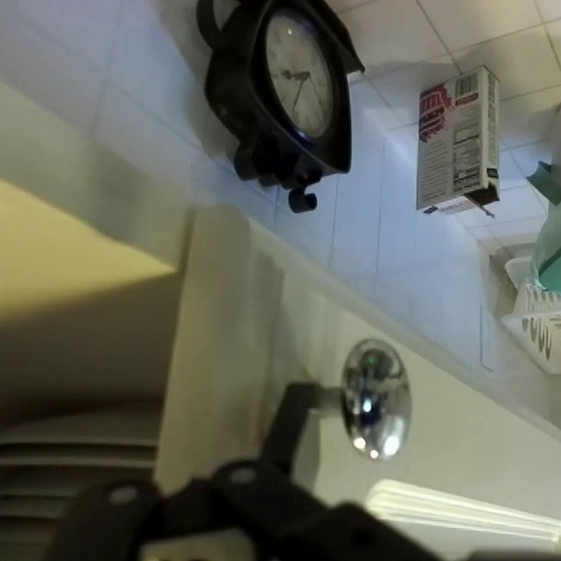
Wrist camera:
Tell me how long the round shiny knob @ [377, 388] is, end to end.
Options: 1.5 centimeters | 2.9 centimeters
2.9 centimeters
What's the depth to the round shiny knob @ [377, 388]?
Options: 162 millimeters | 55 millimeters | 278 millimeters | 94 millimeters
162 millimeters
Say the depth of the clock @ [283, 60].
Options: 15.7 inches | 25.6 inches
25.6 inches
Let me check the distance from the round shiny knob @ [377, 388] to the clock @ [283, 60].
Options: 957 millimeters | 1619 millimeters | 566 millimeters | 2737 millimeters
566 millimeters
